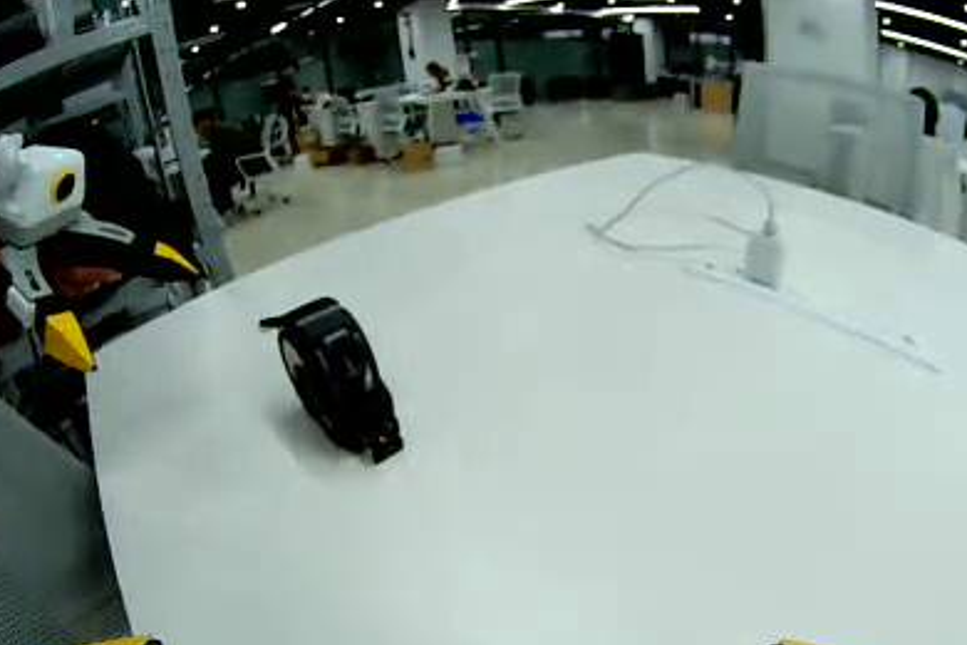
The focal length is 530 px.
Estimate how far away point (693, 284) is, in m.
0.475
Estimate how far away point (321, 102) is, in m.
4.434
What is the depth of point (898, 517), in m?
0.228
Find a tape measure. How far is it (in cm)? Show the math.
Position in the image: (338, 370)
Endpoints: (299, 305), (382, 460)
Size in the image = √((382 - 299)² + (460 - 305)²) = 176 px
True size ≈ 11.3 cm
Depth = focal length × true size / size in the image = 530 × 11.3 / 176 = 34.0 cm
